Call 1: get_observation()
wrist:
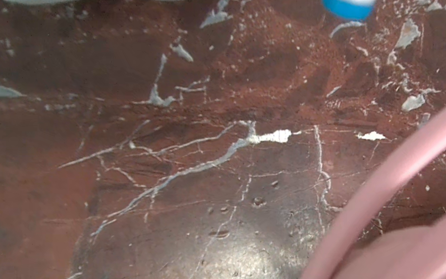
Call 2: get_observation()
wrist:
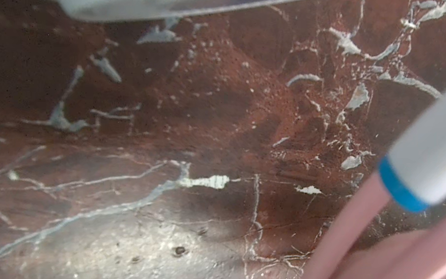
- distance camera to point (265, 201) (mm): 159
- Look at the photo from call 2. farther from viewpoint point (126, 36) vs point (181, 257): point (181, 257)
